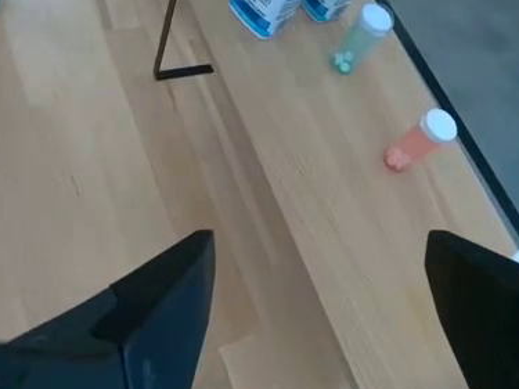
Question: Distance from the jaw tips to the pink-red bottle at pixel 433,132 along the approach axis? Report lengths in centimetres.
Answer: 21.8

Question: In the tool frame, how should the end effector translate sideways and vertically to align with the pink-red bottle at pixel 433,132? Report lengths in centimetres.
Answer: 10.7 to the right, 2.8 down

